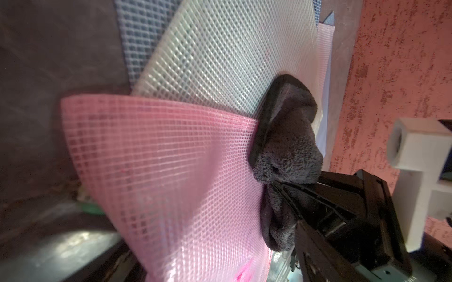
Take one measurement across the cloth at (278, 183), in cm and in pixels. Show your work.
Real size: about 17.4 cm
Edge pixels: (263, 240), (305, 86)
Size in pixels = sqrt((305 - 263)^2 + (240 - 86)^2) = 160 px
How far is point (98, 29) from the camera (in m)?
0.061
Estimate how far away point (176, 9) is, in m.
0.078
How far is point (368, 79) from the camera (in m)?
0.516
